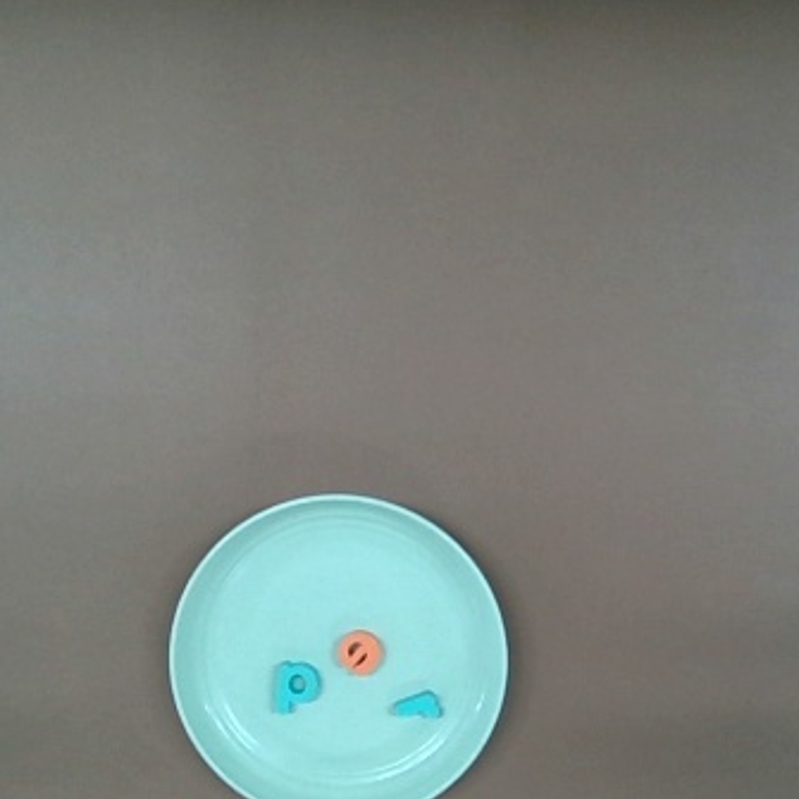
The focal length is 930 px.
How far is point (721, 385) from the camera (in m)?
0.55
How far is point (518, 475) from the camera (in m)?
0.55
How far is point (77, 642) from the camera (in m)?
0.57
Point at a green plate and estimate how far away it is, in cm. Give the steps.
Position in the image: (342, 561)
Endpoints: (219, 541), (457, 779)
Size in the image = √((457 − 219)² + (779 − 541)²) = 337 px
Physical size ≈ 19.9 cm
Depth = focal length × physical size ÷ size in the image = 930 × 19.9 ÷ 337 = 54.9 cm
